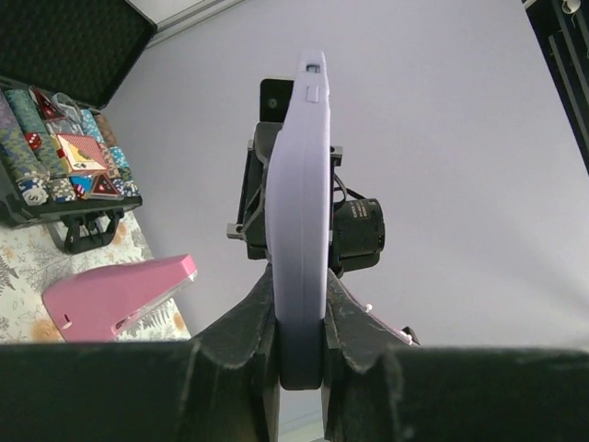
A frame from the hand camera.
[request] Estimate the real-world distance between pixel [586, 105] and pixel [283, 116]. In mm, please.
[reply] 2854 mm
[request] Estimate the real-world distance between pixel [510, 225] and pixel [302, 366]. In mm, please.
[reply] 865 mm
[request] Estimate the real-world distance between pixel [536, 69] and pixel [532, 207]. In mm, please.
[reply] 286 mm
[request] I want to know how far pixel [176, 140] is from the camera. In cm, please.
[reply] 90.1 cm
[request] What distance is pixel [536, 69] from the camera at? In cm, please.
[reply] 79.6 cm
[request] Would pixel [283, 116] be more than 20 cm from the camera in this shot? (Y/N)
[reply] Y
